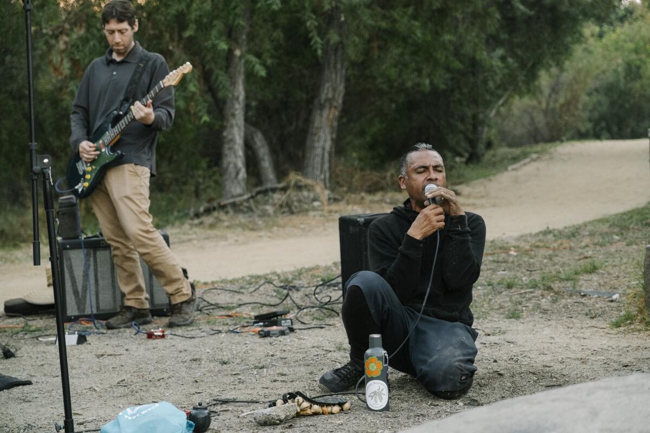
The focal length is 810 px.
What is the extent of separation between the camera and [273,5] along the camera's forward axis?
495 inches

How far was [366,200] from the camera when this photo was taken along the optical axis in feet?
52.5

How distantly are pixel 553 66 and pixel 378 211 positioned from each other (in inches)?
586

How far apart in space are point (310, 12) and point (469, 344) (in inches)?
427

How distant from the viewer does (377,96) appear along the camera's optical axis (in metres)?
21.0

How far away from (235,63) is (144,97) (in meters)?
8.36

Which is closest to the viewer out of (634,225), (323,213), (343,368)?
(343,368)

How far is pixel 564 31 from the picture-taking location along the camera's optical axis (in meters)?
21.8

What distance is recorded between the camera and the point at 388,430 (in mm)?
3578

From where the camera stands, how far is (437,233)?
4219 millimetres

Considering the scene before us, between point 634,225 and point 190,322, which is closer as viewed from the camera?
point 190,322

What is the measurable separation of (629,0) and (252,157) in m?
15.1

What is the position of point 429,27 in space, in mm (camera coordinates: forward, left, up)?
(16141, -2071, 3749)

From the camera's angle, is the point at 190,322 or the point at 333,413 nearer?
the point at 333,413

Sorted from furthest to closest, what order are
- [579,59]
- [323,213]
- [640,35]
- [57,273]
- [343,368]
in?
1. [640,35]
2. [579,59]
3. [323,213]
4. [343,368]
5. [57,273]

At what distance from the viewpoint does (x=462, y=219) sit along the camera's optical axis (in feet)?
13.7

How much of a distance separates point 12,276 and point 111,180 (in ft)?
14.0

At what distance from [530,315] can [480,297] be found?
81 centimetres

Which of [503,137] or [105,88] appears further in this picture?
[503,137]

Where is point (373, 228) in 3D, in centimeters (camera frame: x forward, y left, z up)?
(443, -26, -6)

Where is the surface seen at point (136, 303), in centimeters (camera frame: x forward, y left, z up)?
(668, 155, -71)

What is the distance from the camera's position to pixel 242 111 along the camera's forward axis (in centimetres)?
1515

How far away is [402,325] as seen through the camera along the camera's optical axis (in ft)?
13.9
